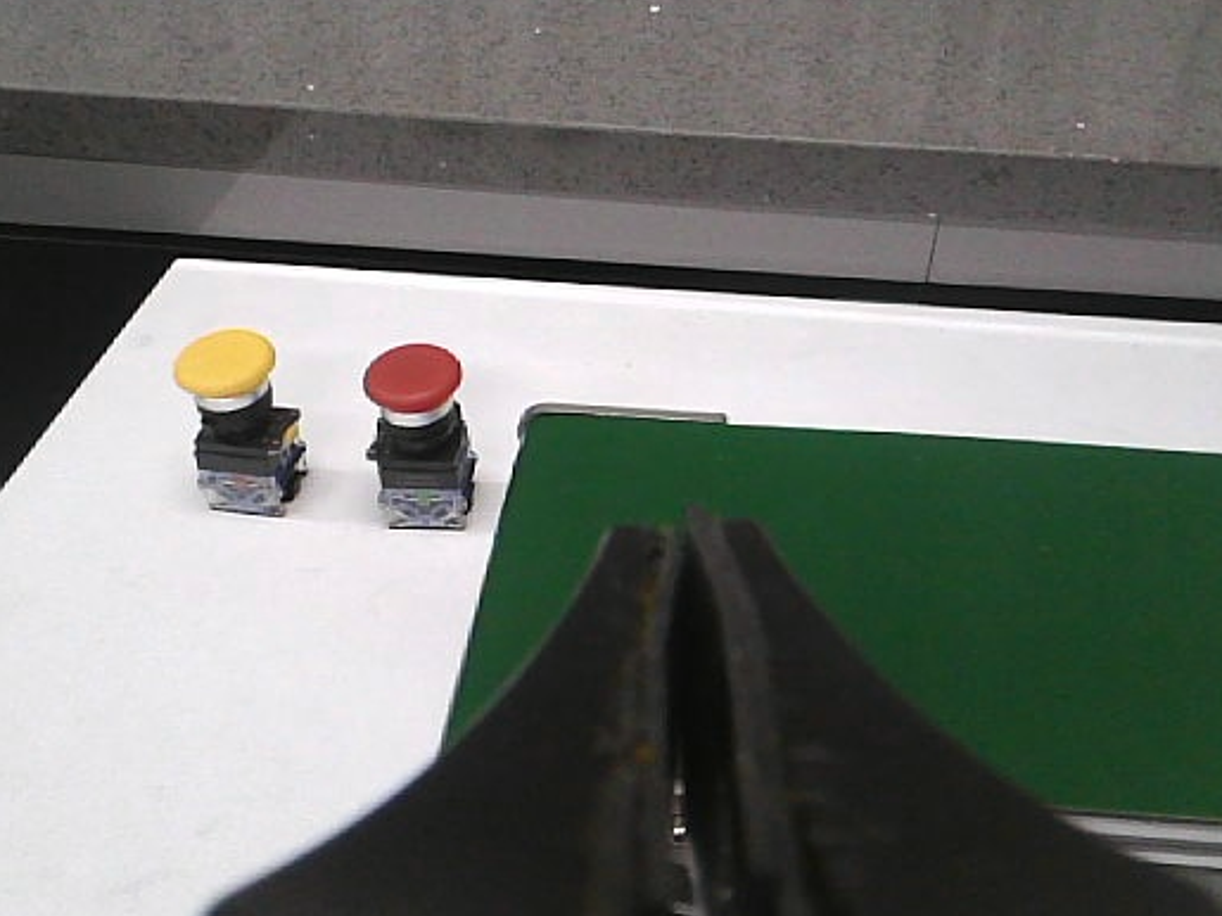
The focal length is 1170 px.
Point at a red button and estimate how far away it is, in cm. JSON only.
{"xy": [414, 378], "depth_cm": 46.0}
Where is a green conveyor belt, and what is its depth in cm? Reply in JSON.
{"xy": [1156, 632], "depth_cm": 37.4}
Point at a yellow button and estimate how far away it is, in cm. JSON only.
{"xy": [228, 361], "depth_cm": 46.5}
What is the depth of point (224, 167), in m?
0.624
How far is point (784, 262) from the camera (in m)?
0.631
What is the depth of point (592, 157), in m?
0.596
